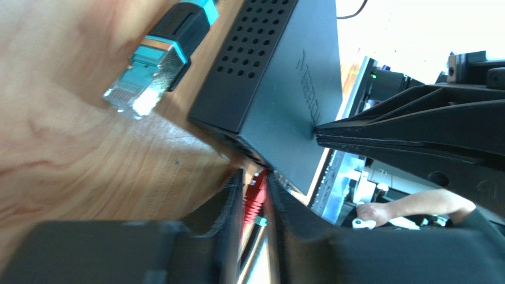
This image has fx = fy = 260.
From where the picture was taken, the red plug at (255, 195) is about six inches away.
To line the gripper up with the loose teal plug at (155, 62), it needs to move one inch left.
